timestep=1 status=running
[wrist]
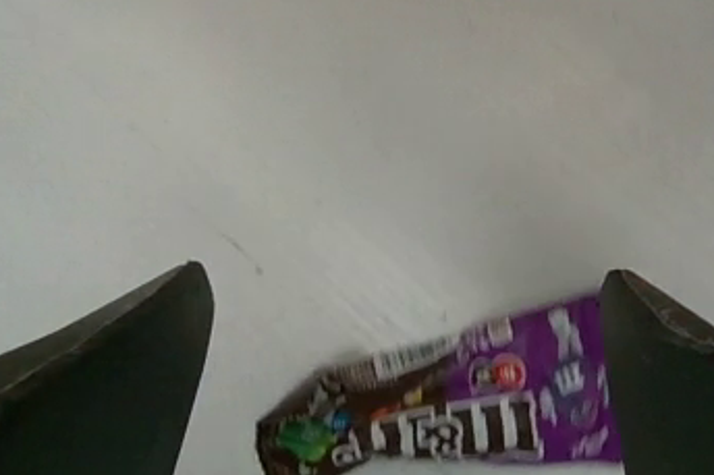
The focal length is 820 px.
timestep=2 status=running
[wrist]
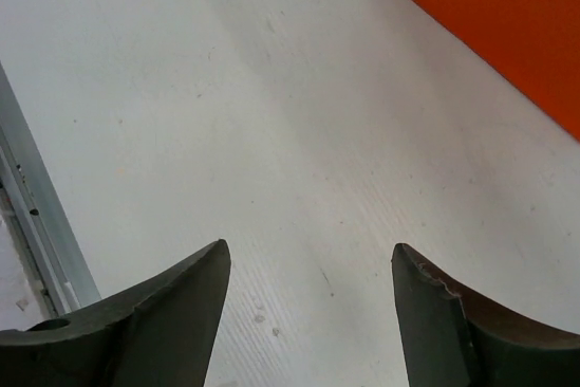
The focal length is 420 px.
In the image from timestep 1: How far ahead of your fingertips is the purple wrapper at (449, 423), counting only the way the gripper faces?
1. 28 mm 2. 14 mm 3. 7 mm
1
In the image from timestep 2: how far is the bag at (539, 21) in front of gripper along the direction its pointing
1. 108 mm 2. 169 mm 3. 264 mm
2
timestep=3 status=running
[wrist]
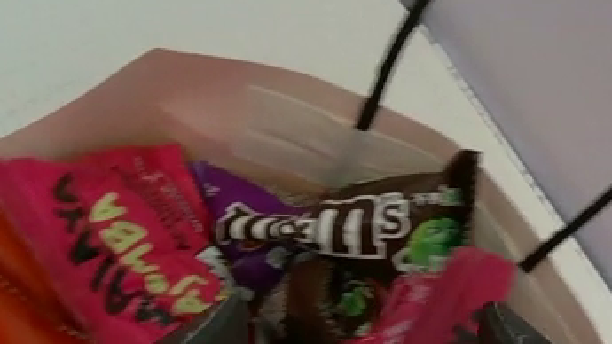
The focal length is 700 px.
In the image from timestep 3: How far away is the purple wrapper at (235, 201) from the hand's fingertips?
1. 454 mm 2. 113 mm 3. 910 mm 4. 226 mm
2
